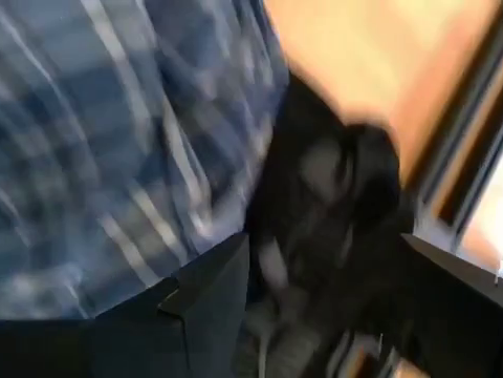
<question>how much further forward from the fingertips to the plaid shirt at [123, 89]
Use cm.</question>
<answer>It's 3.9 centimetres.</answer>
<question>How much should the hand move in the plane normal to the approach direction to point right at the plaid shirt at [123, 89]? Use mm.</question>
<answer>Shift 77 millimetres left and 45 millimetres up.</answer>
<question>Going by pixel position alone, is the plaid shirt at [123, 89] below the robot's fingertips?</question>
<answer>No.</answer>
